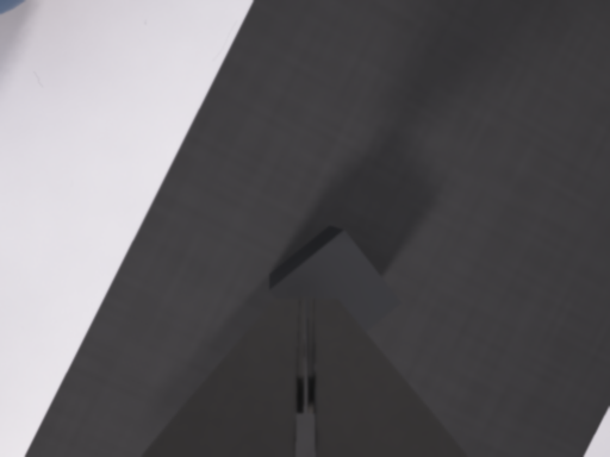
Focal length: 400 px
**if the hand moves 4 in straight ahead, does it still fall short of pixel [528, 348]**
nope

**Tell me the along-axis distance from the gripper's tips to pixel [541, 373]. Reply in plain English.**
I'd say 2 in.

**After a 6 in push forward along its pointing axis, is the end effector still shy of pixel [421, 252]?**
nope

**how much do i slide the jaws over and up or down so they're lined up on pixel [541, 373]
Reply in plain English.**
4 in right and 3 in down in the gripper's frame.

**Estimate the left/right move needed to align the gripper with pixel [421, 252]. Reply in plain English.**
From here, 2 in right.

